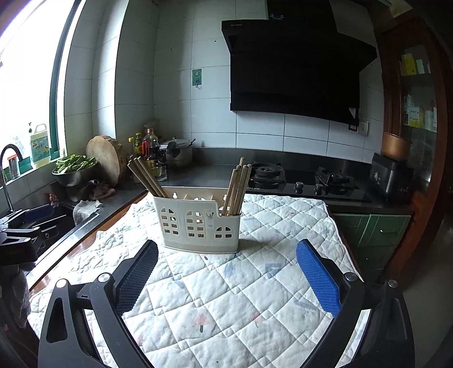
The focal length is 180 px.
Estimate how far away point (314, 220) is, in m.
0.510
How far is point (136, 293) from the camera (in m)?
0.072
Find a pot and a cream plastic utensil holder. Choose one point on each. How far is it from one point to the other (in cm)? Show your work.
Pot: pixel (178, 150), depth: about 100.8 cm
Cream plastic utensil holder: pixel (192, 224), depth: about 36.3 cm
Gap across the image: about 39.0 cm
Depth gap = 100.8 - 36.3 = 64.5 cm
Straight-line distance = sqrt(gap across the image^2 + depth gap^2) = sqrt(39.0^2 + 64.5^2) = 75.4 cm
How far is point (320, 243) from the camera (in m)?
0.405
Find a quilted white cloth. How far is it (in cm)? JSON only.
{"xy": [246, 308], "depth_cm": 25.6}
